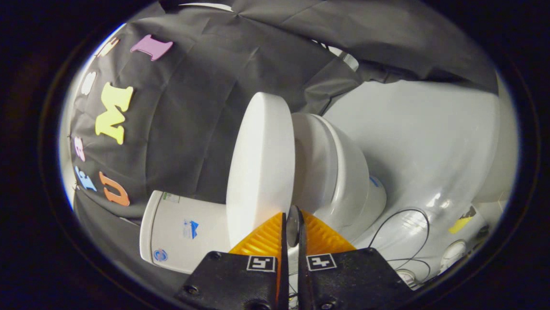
**which is nearer, the spot at x=377, y=161 or the spot at x=414, y=200**
spot at x=414, y=200

**How distant is the spot at x=191, y=59 from the spot at x=303, y=85? Use mm.**
710

**Can you tell how far the spot at x=303, y=85 is from the camera? Use mm.**
851

**How far does the camera sit from the spot at x=191, y=59? Use mm.**
601

**I want to know how far the spot at x=371, y=139 is from the camera. Use mm.**
580

